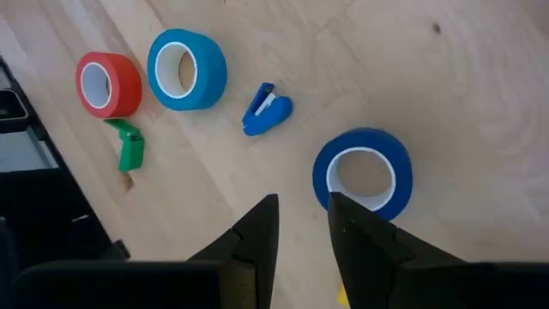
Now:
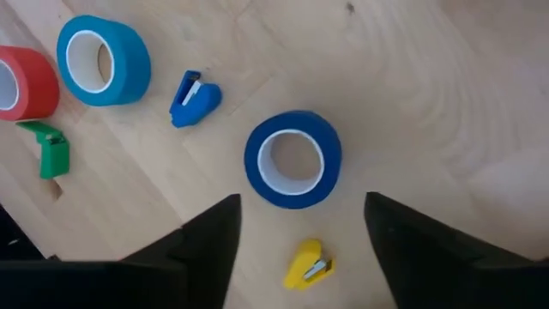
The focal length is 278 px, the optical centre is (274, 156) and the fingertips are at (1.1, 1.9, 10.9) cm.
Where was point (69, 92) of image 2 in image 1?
[153, 96]
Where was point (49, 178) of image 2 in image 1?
[124, 171]
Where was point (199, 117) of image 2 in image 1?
[269, 127]
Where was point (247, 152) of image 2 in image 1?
[316, 166]
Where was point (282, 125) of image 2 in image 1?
[355, 142]
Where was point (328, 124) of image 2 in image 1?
[401, 145]
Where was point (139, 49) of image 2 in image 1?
[218, 60]
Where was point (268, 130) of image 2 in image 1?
[341, 146]
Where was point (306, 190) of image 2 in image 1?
[375, 208]
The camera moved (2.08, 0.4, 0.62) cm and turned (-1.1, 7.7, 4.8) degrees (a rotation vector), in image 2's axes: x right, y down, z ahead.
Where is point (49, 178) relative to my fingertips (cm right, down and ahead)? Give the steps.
In image 1: (124, 171)
Lens distortion: small, but the parallax is too slight for a reliable depth
Estimated depth ≈ 24.9 cm
Right of the camera ≈ -20.5 cm
Down from the camera ≈ 2.0 cm
Offset = (right, down, depth) − fingertips = (-20.5, 2.0, 24.9) − (1.1, 1.9, 10.9) = (-21.6, 0.1, 14.0) cm
If I closed now, would that point be between the fingertips? no
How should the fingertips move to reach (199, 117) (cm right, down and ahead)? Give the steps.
In image 1: (269, 127)
Lens distortion: small
Without the rotation = (269, 127) rotated by (1.1, -7.7, -4.8) degrees = (229, 123)
Shift in x = 229 − 199 = 30 px
Pixels from centre = 229 − 274 = -45 px
Depth = (focal length × move right − pixels from centre × move ahead) / shift = (278 × 2.08 − (-45) × 0.62) / 30 = (578.24 − (-27.9)) / 30 = 606.14 / 30 = 20.2 cm
Right of the camera = (x − centre x) × depth / focal length = (199 − 274) × 20.2 / 278 = -5.4 cm
Down from the camera = (y − centre y) × depth / focal length = (117 − 156) × 20.2 / 278 = -2.8 cm
Offset = (right, down, depth) − fingertips = (-5.4, -2.8, 20.2) − (1.1, 1.9, 10.9) = (-6.5, -4.7, 9.3) cm
If I closed now, would that point be between the fingertips? no
